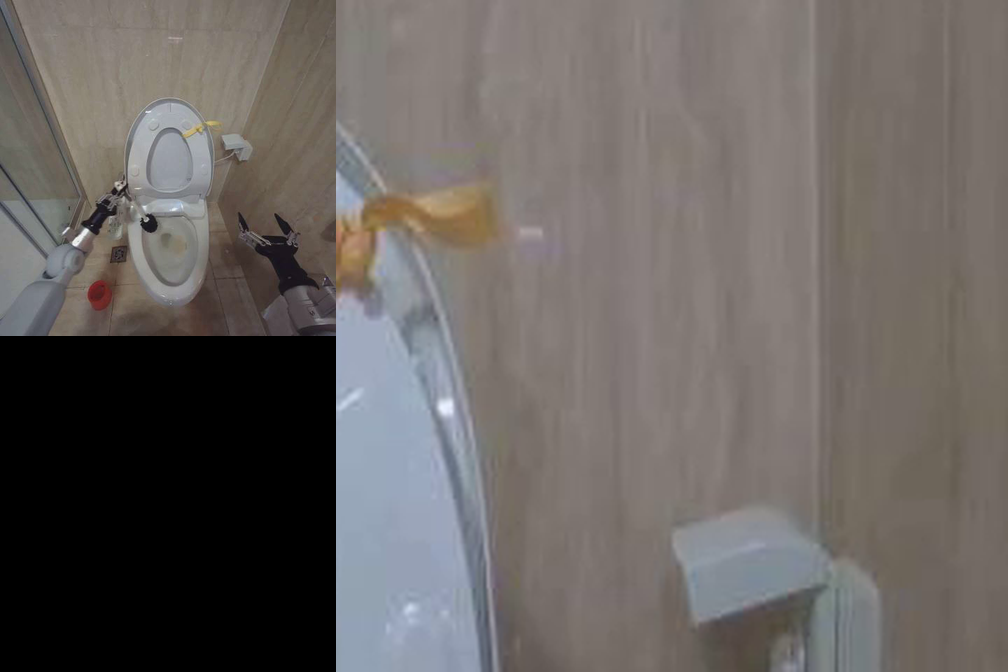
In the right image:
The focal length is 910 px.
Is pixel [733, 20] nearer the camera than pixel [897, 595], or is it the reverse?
pixel [897, 595]
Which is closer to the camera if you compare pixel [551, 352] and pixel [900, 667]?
pixel [900, 667]
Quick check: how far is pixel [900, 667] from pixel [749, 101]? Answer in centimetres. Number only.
36
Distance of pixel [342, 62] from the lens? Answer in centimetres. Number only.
73
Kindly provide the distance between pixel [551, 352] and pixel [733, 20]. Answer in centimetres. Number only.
25
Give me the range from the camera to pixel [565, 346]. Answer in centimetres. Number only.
74
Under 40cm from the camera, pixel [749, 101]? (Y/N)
N.
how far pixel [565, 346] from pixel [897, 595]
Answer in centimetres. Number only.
30
